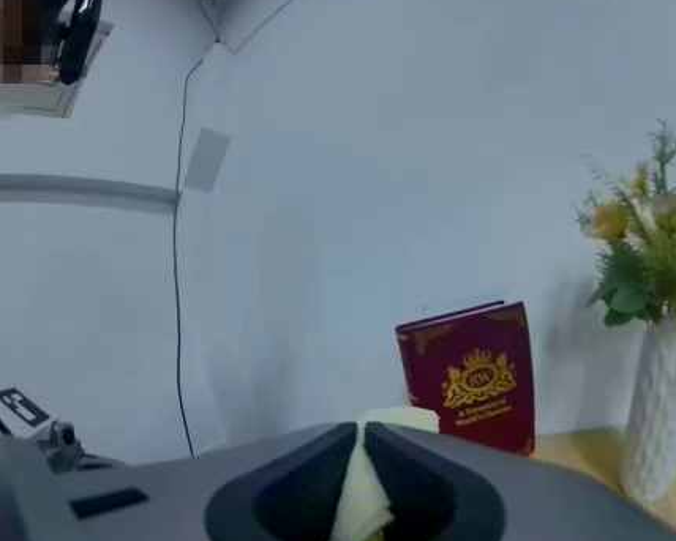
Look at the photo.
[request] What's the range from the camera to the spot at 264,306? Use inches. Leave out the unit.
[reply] 23.3
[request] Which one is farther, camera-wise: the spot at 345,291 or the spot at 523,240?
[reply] spot at 345,291
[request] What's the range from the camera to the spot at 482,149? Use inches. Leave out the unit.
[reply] 12.4
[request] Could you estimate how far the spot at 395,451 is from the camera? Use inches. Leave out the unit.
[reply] 2.9
